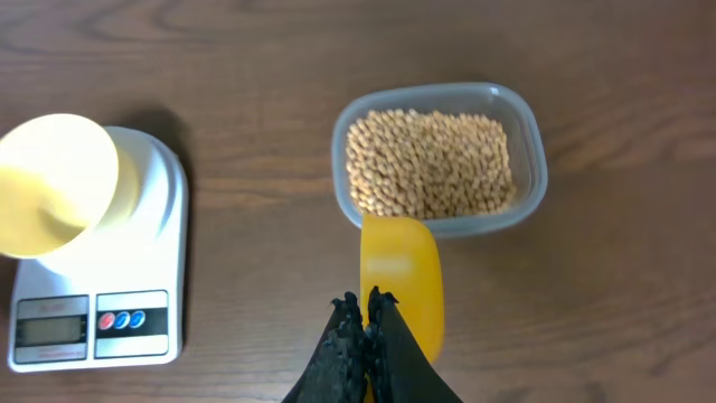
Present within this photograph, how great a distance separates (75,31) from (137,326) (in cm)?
36.4

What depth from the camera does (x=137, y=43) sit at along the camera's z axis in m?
0.42

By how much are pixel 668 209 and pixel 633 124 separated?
8.8cm

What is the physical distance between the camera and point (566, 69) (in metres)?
0.38

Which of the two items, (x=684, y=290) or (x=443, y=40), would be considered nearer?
(x=684, y=290)

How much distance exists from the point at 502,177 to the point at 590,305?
133 millimetres

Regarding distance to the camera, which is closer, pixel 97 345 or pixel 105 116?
pixel 97 345

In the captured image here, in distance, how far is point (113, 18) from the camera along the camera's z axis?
17.04 inches

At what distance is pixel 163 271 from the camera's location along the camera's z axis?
1.052 ft

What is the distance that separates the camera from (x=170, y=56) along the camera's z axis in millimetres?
411

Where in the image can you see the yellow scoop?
(402,269)

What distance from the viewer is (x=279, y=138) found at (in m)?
0.37

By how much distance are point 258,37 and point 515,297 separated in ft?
1.24

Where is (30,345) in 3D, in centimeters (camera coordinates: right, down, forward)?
(-28.5, 12.8, 31.7)

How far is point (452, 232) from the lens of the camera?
26.8 cm

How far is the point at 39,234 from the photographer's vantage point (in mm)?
305

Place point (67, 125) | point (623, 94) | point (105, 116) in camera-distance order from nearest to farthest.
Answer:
point (67, 125) < point (623, 94) < point (105, 116)

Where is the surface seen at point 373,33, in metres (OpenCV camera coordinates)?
(0.021, -0.185, 0.402)
